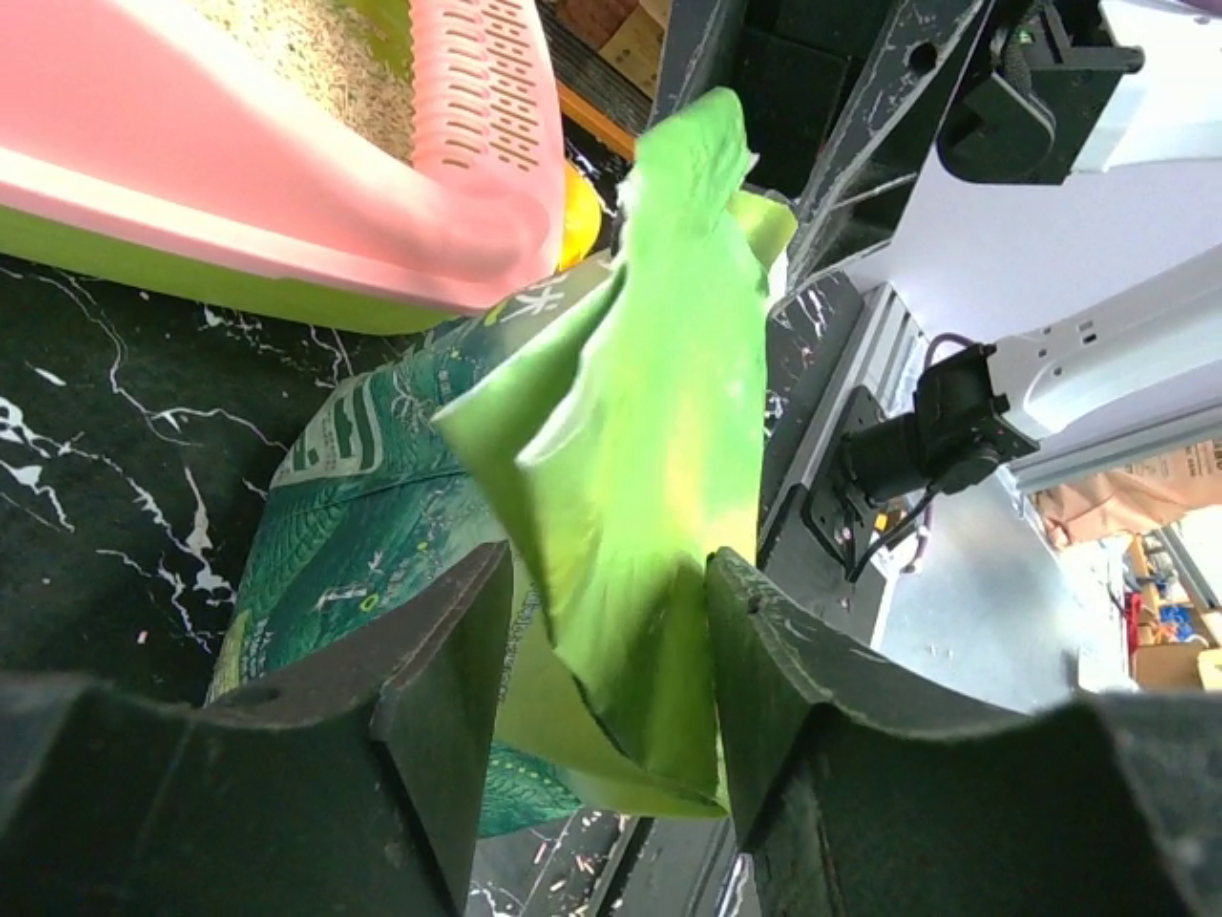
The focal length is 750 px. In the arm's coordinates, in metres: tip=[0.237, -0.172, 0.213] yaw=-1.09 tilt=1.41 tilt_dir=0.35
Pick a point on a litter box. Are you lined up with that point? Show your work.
Litter box: pixel (210, 151)
Spot straight below the gripper: (276, 704)
Offset right in the picture ≈ -0.087 m
Offset up in the picture ≈ 0.141 m
Picture right, in the arm's axes = (cos(yaw), sin(yaw)) = (cos(-1.09), sin(-1.09)) = (0.462, -0.887)
Picture up, in the arm's axes = (-sin(yaw), cos(yaw)) = (0.887, 0.462)
Move = offset right × picture right + offset up × picture up = -0.087 × (0.462, -0.887) + 0.141 × (0.887, 0.462) = (0.085, 0.142) m
New position = tip + move = (0.237, -0.172) + (0.085, 0.142) = (0.322, -0.030) m
Distance to move = √(0.085² + 0.142²) = 0.165 m
Lined up (within 0.02 m)? 0.165 ≥ 0.02, so no
